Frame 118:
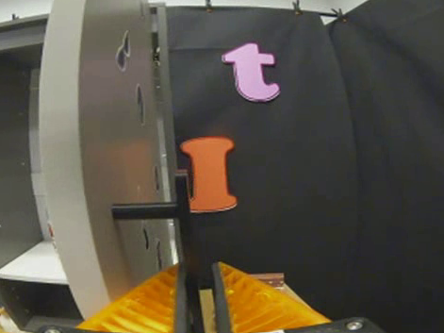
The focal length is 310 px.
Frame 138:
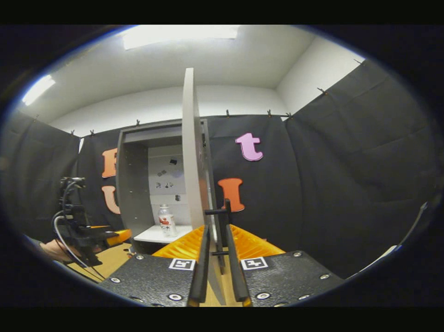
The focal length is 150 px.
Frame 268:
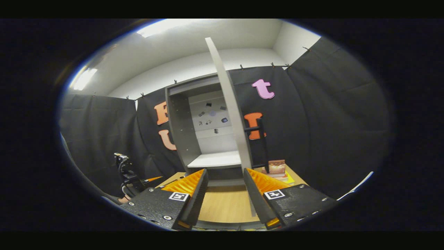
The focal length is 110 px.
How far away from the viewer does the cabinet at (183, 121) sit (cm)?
78.8
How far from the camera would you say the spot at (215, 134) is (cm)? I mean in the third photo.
97.7
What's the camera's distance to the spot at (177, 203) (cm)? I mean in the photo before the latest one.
88.9
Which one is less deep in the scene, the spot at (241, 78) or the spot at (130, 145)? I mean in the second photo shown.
spot at (130, 145)
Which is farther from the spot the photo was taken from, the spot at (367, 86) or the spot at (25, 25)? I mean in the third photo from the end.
spot at (367, 86)
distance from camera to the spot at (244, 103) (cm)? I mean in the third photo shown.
103.4
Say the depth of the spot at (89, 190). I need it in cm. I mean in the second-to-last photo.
89.3
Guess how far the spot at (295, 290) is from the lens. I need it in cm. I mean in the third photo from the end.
103.5
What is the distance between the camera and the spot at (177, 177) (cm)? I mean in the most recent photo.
104.5
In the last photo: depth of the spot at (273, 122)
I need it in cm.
99.5
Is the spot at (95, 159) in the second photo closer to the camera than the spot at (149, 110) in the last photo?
yes
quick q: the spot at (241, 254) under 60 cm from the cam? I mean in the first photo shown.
no
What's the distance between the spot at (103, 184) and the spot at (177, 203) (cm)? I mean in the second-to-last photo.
75.5
